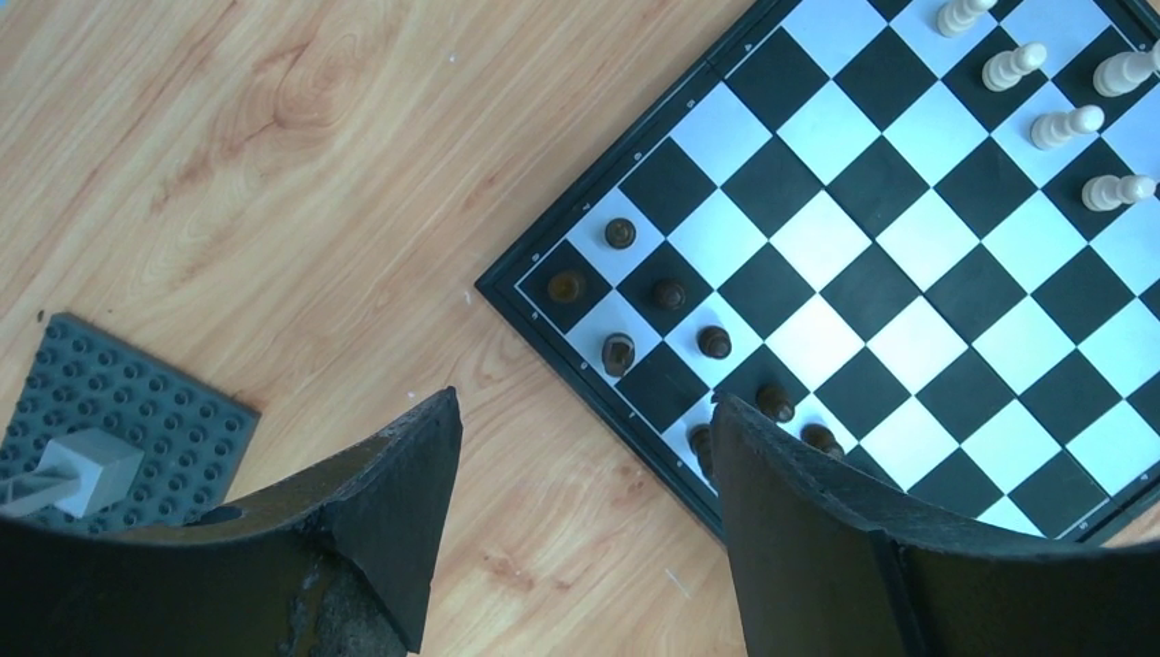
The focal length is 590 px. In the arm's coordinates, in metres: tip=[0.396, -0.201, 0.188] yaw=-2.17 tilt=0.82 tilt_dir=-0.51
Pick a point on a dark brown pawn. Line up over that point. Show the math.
Dark brown pawn: at (617, 355)
Going straight down, the gripper lands at: (613, 349)
Gap right in the image ≈ 0.002 m
Gap up in the image ≈ -0.002 m
Image right, in the arm's axes = (cos(yaw), sin(yaw)) = (cos(-2.17), sin(-2.17)) = (-0.564, -0.826)
Image up, in the arm's axes = (-sin(yaw), cos(yaw)) = (0.826, -0.564)
Move = gap right · image right + gap up · image up = 0.002 · (-0.564, -0.826) + (-0.002) · (0.826, -0.564) = (-0.003, -0.001) m
New position = tip + move = (0.396, -0.201) + (-0.003, -0.001) = (0.393, -0.202) m
Length of the move = √((-0.003)² + (-0.001)²) = 0.003 m
Lined up already (within 0.02 m)? 0.003 < 0.02, so yes
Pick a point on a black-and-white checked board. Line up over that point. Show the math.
Black-and-white checked board: at (835, 188)
Going straight down, the gripper lands at: (613, 349)
Gap right in the image ≈ 0.106 m
Gap up in the image ≈ 0.079 m
Image right, in the arm's axes = (cos(yaw), sin(yaw)) = (cos(-2.17), sin(-2.17)) = (-0.564, -0.826)
Image up, in the arm's axes = (-sin(yaw), cos(yaw)) = (0.826, -0.564)
Move = gap right · image right + gap up · image up = 0.106 · (-0.564, -0.826) + 0.079 · (0.826, -0.564) = (0.005, -0.132) m
New position = tip + move = (0.396, -0.201) + (0.005, -0.132) = (0.401, -0.333) m
Length of the move = √(0.005² + (-0.132)²) = 0.132 m
Lined up already (within 0.02 m)? 0.132 ≥ 0.02, so no
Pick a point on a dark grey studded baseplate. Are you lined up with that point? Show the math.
Dark grey studded baseplate: at (99, 383)
Going straight down, the gripper lands at: (613, 349)
Gap right in the image ≈ -0.294 m
Gap up in the image ≈ -0.027 m
Image right, in the arm's axes = (cos(yaw), sin(yaw)) = (cos(-2.17), sin(-2.17)) = (-0.564, -0.826)
Image up, in the arm's axes = (-sin(yaw), cos(yaw)) = (0.826, -0.564)
Move = gap right · image right + gap up · image up = -0.294 · (-0.564, -0.826) + (-0.027) · (0.826, -0.564) = (0.144, 0.258) m
New position = tip + move = (0.396, -0.201) + (0.144, 0.258) = (0.540, 0.057) m
Length of the move = √(0.144² + 0.258²) = 0.295 m
Lined up (within 0.02 m)? 0.295 ≥ 0.02, so no
